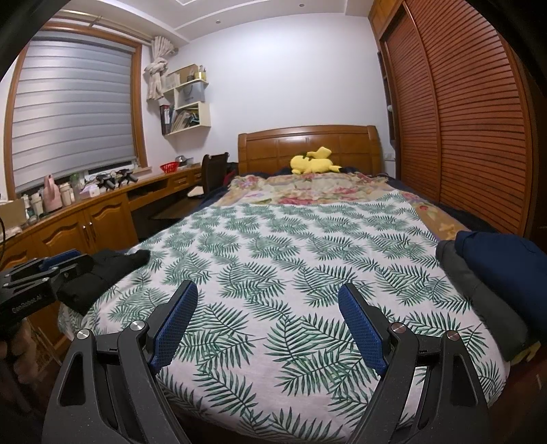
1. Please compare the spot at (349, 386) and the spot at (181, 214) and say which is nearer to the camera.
spot at (349, 386)
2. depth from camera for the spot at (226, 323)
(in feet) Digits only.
1.2
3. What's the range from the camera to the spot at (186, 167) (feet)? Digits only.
7.0
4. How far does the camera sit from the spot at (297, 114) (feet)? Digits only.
6.4
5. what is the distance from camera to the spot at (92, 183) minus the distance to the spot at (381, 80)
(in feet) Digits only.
-1.6
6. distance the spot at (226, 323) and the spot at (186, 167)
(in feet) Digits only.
7.0
